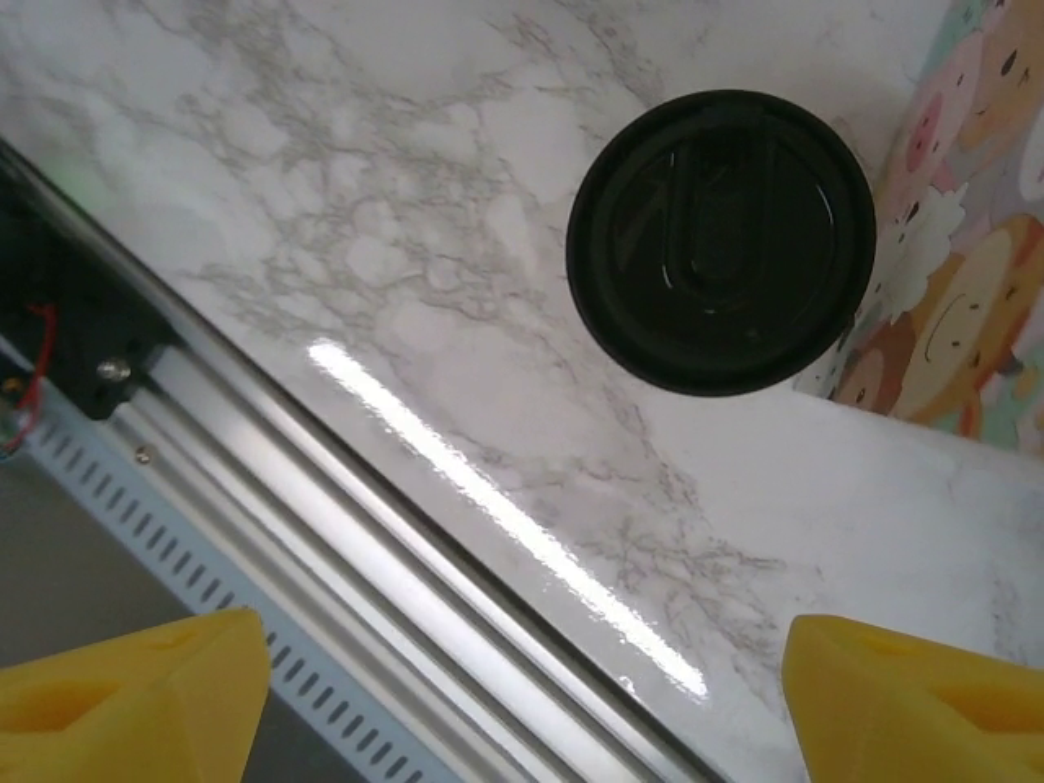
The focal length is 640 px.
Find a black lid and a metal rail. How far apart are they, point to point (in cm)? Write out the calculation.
Black lid: pixel (718, 242), depth ≈ 17.6 cm
Metal rail: pixel (328, 602), depth ≈ 34.5 cm
Difference across the image ≈ 22.1 cm
Depth difference = 34.5 - 17.6 = 16.9 cm
Distance = sqrt(difference across the image^2 + depth difference^2) = sqrt(22.1^2 + 16.9^2) = 27.8 cm
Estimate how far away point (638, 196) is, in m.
0.180
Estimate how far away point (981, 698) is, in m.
0.070
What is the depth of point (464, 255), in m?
0.316
